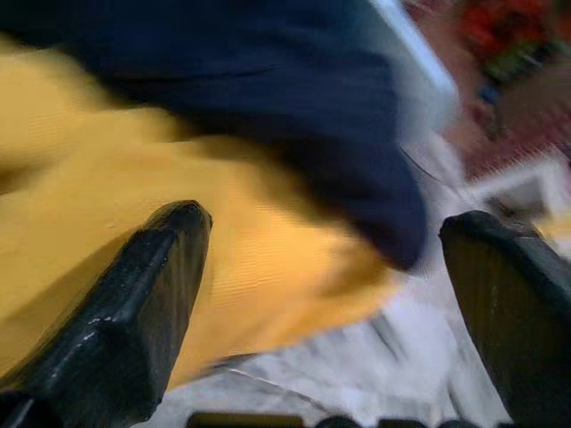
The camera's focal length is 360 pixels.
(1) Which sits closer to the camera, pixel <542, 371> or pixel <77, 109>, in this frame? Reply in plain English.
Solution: Pixel <542, 371>, I think.
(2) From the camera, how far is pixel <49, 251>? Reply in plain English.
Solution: 9 cm, roughly.
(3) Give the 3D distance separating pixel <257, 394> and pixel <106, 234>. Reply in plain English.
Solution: roughly 84 cm
